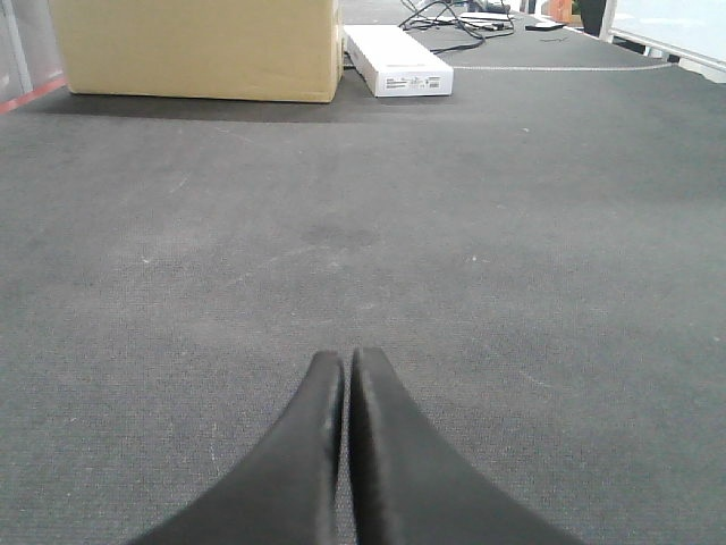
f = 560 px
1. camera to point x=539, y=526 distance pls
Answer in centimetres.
6.1 centimetres
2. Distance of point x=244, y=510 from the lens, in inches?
2.5 inches
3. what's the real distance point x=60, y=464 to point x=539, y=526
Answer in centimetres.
30.2 centimetres
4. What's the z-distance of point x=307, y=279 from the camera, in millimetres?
457 millimetres
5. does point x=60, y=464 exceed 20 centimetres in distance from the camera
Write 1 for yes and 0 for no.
1
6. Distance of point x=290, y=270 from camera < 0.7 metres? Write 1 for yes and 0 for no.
1
